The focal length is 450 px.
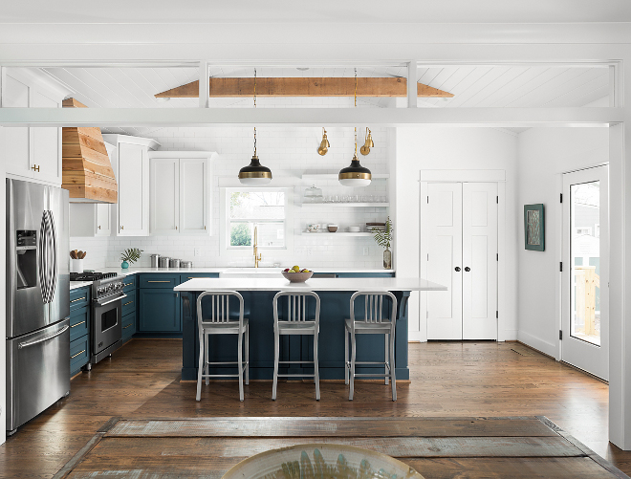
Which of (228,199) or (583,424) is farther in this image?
(228,199)

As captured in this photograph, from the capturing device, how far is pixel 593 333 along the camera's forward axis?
462 centimetres

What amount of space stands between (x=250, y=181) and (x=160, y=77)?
62.8 inches

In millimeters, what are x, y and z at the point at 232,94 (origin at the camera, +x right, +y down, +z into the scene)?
(-951, -1671, 5203)

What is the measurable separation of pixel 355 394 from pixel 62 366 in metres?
2.47

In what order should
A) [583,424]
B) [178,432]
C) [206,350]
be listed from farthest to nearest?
1. [206,350]
2. [583,424]
3. [178,432]

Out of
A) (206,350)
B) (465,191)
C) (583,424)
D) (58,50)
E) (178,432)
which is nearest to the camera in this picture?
(178,432)

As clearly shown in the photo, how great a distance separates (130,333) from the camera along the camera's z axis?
5828mm

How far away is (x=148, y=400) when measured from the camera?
3.81m

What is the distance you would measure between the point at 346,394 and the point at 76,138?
3.72m

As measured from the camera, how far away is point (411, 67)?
9.45 ft

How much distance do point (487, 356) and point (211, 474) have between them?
4.90 metres

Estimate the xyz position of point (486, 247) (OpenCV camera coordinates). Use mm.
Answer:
(2303, 103, 6105)

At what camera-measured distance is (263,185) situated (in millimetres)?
6918

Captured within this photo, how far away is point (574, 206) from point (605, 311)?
118cm

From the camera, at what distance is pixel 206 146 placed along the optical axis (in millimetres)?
6910

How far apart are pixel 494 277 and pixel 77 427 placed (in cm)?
509

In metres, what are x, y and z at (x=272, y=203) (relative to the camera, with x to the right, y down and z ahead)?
(-0.66, -0.57, 7.04)

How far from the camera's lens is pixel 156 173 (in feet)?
21.3

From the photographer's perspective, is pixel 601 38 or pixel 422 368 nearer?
pixel 601 38

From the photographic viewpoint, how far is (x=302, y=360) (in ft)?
14.4

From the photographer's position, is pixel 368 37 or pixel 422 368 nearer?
pixel 368 37

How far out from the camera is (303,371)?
4.39 m
